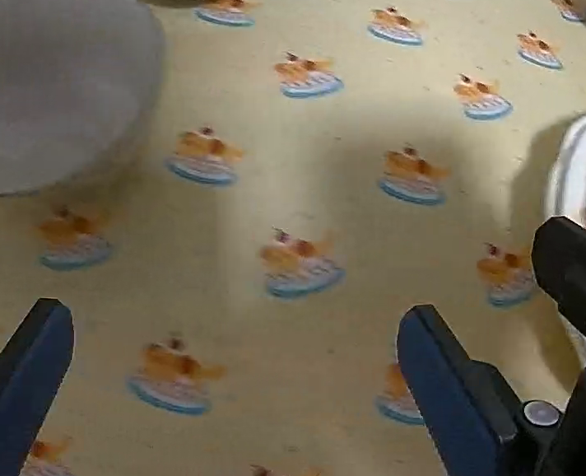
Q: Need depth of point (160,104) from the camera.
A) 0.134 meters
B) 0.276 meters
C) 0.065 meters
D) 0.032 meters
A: B
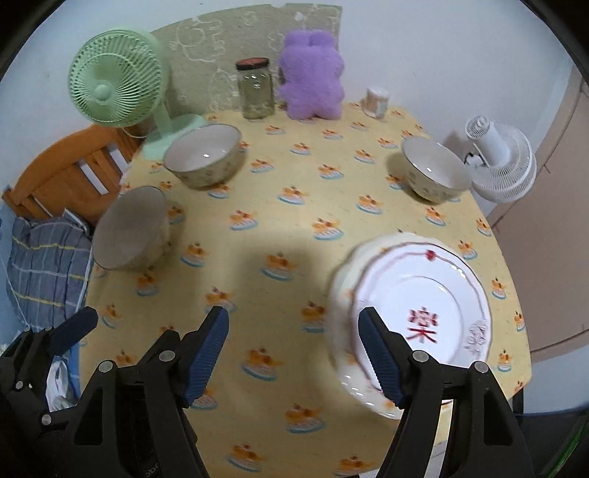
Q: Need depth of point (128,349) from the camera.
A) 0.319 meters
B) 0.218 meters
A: B
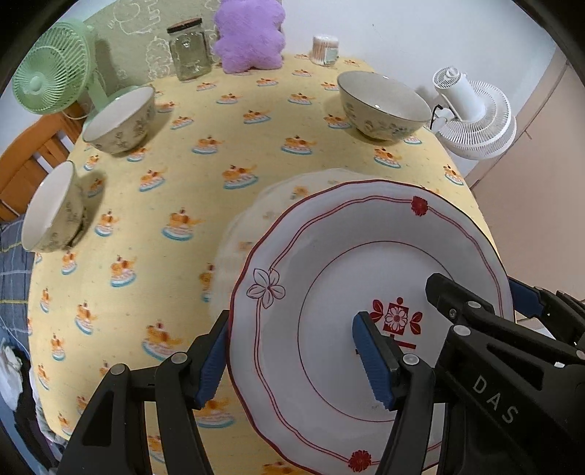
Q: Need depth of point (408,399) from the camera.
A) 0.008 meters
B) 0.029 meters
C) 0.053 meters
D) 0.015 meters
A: C
